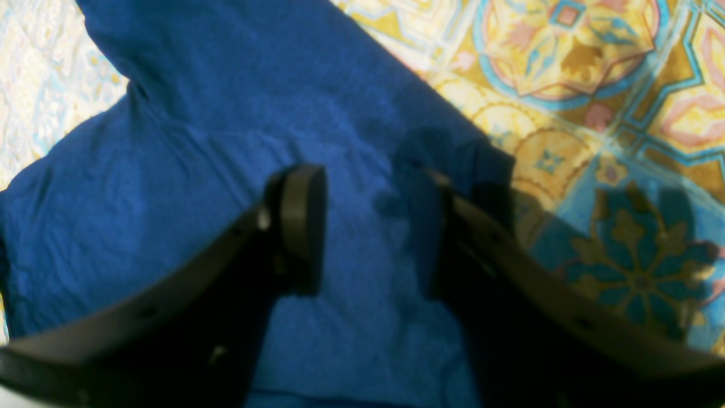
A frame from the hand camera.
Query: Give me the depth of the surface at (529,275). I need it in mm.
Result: 67 millimetres
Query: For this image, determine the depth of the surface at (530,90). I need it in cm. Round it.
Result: 16 centimetres
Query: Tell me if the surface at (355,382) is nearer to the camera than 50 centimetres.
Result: Yes
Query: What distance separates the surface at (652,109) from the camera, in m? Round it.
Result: 0.14 metres
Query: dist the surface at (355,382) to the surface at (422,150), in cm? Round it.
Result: 16 centimetres
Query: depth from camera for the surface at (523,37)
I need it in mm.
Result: 160 millimetres
